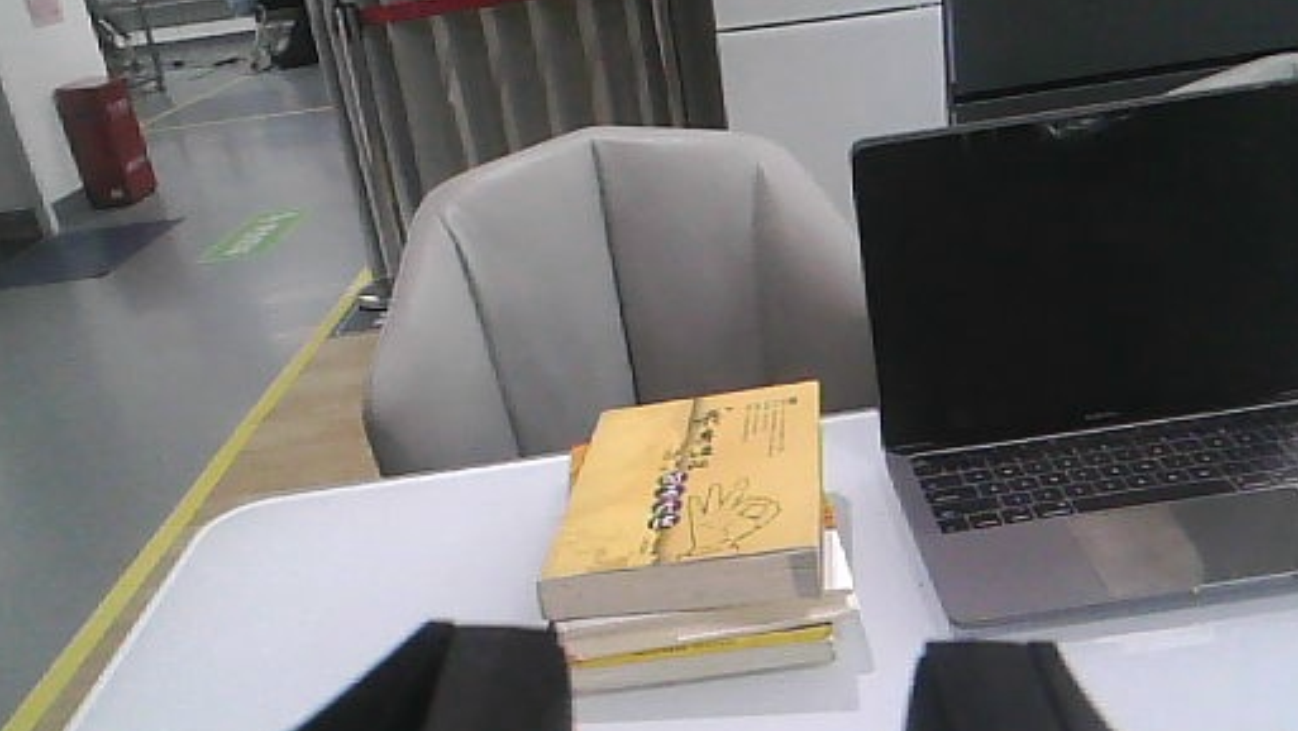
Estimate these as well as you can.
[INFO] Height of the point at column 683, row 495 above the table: 6.5 centimetres.
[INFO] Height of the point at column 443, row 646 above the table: 31.6 centimetres.
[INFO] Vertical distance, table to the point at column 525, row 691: 31.5 centimetres.
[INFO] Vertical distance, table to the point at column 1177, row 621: 0.0 centimetres.
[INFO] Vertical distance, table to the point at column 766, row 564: 6.1 centimetres.
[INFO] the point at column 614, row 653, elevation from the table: 2.0 centimetres.
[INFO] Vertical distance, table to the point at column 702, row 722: 0.0 centimetres.
